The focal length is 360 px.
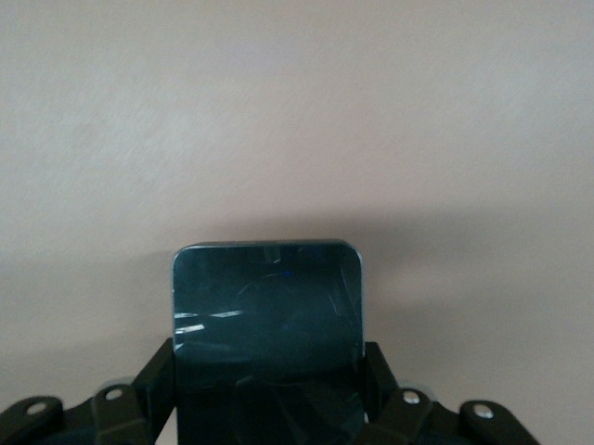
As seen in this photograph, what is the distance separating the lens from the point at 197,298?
0.14 metres

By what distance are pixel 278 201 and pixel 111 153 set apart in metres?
0.09

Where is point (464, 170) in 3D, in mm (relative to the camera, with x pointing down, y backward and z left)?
(-29, -195, -90)

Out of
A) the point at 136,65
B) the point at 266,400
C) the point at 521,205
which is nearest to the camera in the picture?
the point at 266,400

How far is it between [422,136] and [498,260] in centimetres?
8.3

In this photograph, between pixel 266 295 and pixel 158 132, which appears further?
pixel 158 132

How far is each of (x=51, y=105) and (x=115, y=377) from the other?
5.61 inches

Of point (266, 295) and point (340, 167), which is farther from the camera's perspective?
point (340, 167)

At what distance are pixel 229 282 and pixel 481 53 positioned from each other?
0.572 ft

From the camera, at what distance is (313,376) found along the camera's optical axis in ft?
0.45

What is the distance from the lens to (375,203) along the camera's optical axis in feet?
0.63

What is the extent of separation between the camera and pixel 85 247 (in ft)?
0.60

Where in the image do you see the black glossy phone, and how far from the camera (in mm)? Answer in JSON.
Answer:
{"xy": [267, 306], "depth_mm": 138}

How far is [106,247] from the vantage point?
0.18 m

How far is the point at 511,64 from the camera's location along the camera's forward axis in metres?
0.19

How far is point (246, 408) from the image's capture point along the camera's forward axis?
13.7cm

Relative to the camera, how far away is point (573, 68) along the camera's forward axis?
19.3 cm

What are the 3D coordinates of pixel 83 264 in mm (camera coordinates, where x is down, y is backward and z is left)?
(21, -182, 110)
